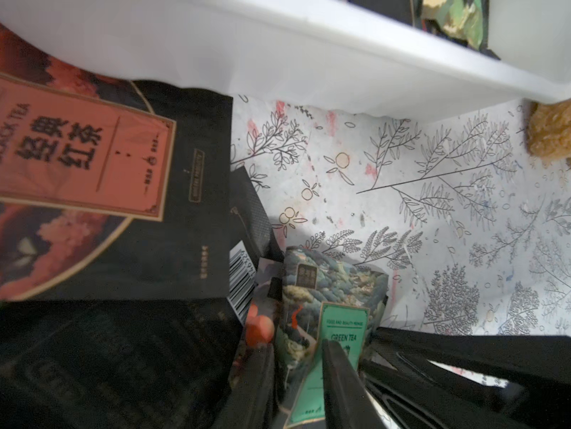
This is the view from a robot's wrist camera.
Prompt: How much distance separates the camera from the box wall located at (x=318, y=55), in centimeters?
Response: 6.7 cm, roughly.

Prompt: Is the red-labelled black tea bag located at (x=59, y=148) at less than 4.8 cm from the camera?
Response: no

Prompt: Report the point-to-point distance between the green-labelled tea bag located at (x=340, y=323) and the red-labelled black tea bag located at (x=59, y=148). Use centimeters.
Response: Around 11.7 cm, point to point.

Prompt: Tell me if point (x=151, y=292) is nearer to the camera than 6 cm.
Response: no

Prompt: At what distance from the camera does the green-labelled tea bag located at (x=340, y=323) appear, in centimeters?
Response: It's about 11.0 cm away.

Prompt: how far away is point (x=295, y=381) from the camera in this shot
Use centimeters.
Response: Approximately 9.5 cm.

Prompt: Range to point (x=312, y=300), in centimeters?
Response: It's roughly 10.4 cm from the lens.

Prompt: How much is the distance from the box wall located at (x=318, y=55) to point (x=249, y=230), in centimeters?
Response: About 6.5 cm, straight-line.

